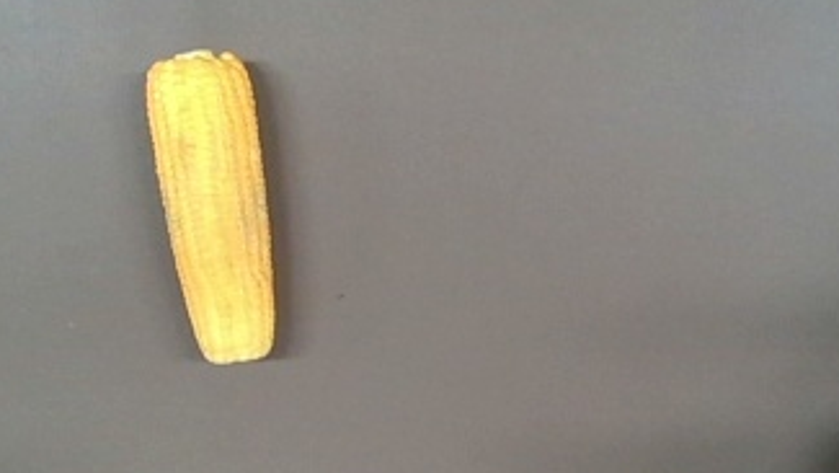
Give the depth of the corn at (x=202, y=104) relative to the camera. Roughly 47.4 centimetres from the viewpoint.
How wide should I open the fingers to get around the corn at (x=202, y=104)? That'd be about 4.7 centimetres.
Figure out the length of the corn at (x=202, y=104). close to 15.2 centimetres
